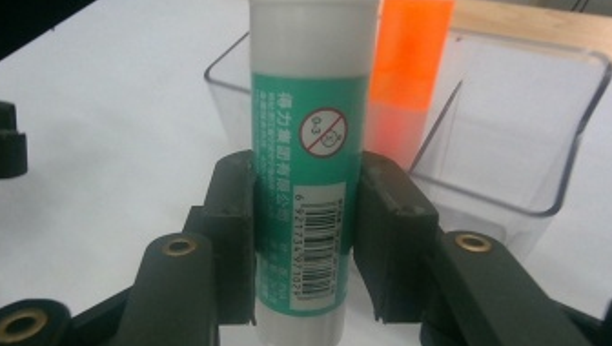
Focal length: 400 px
### is the orange marker at (408, 70) behind the green label at (308, 195) depth-wise
Yes.

### how far is it the green label at (308, 195) to the orange marker at (408, 70)
A rough figure will do. Spell it out.
Nine centimetres.

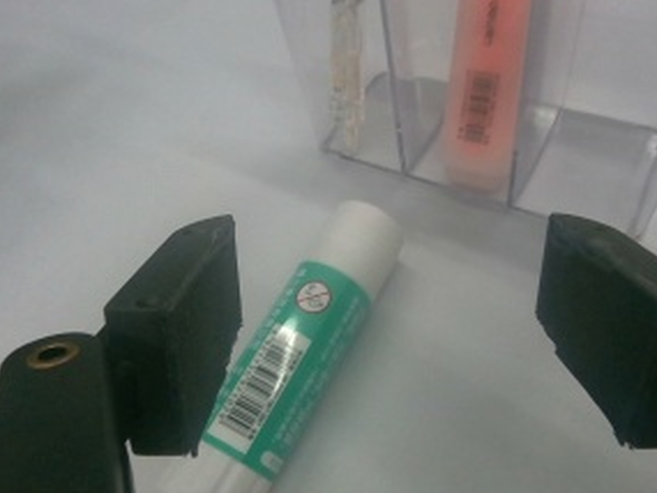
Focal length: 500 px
### is point (565, 125) behind the organiser at (605, 104) depth-wise
Yes.

### how far is it the glue stick at (298, 346) to point (565, 125)
A rough figure will do. Spell it out.
Thirteen centimetres.

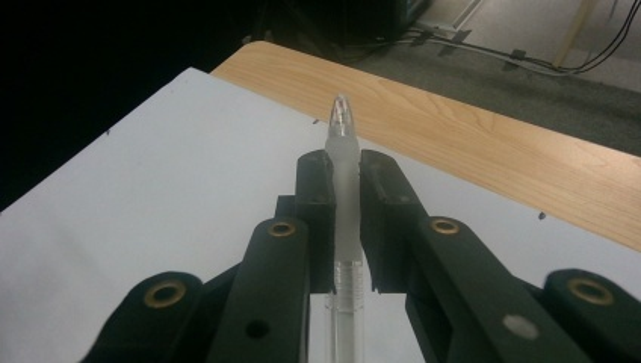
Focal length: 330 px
### is point (599, 242) behind point (171, 164) depth-wise
No.

### how far is it point (599, 242) to point (171, 164)
A rough figure will do. Spell it out.
Thirty-five centimetres.

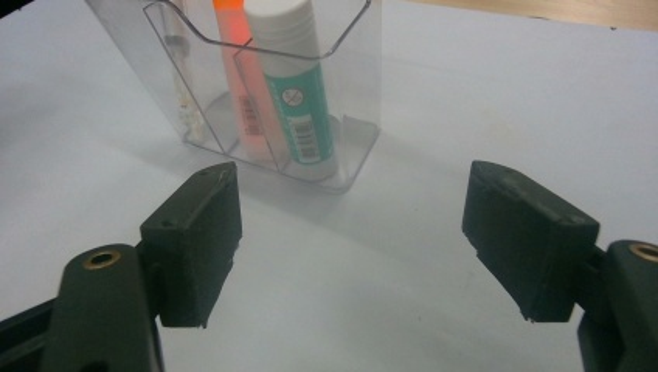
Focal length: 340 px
### is the orange marker at (233, 70) behind point (373, 99) depth-wise
No.

### how far is it the orange marker at (233, 70) to the green label at (300, 99)
A rough figure will do. Spell it out.
Three centimetres.

